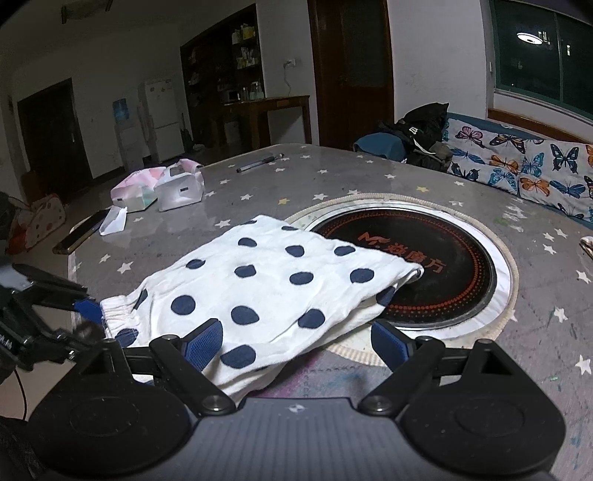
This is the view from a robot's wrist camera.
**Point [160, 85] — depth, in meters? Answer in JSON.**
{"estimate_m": 3.3}

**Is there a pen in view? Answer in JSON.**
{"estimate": true}

